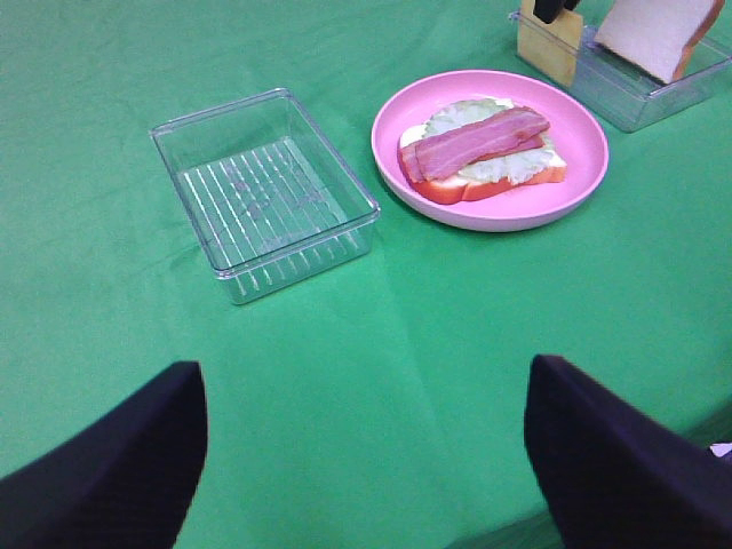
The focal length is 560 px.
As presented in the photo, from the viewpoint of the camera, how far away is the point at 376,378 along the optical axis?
0.393 m

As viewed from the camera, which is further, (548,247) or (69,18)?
(69,18)

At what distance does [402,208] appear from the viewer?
19.66 inches

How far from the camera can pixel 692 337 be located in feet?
1.348

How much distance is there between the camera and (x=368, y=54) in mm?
665

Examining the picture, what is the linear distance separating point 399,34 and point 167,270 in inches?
16.45

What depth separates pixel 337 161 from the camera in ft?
1.547

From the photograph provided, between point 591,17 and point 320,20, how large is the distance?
338 mm

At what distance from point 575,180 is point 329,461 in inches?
12.82

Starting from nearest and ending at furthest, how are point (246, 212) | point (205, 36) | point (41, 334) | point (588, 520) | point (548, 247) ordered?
point (588, 520) < point (41, 334) < point (548, 247) < point (246, 212) < point (205, 36)

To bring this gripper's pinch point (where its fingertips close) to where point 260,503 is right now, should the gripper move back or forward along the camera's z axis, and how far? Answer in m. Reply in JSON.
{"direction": "forward", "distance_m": 0.220}

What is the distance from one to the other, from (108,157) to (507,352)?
0.413m

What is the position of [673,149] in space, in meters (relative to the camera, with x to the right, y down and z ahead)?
(0.297, -0.096, 0.546)

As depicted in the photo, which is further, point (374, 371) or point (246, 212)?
point (246, 212)

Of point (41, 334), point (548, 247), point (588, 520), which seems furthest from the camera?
point (548, 247)

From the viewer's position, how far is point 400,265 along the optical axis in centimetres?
45.7

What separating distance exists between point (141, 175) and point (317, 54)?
260 mm

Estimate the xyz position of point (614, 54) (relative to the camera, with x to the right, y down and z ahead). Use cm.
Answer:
(28.7, -22.3, 65.1)

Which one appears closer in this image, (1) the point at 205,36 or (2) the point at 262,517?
(2) the point at 262,517

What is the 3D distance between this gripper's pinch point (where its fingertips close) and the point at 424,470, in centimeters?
25.6

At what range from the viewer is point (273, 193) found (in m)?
0.512

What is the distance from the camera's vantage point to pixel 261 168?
536 millimetres

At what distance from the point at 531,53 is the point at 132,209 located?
1.483ft

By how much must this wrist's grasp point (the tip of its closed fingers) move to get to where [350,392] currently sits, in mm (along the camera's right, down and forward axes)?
(-9, 66, 265)

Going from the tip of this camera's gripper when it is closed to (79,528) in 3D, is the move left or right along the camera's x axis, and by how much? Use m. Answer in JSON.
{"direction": "left", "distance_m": 0.035}

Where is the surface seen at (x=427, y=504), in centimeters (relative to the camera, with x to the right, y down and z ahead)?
(3.8, 15.2, 33.9)

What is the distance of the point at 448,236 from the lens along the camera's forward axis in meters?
0.478
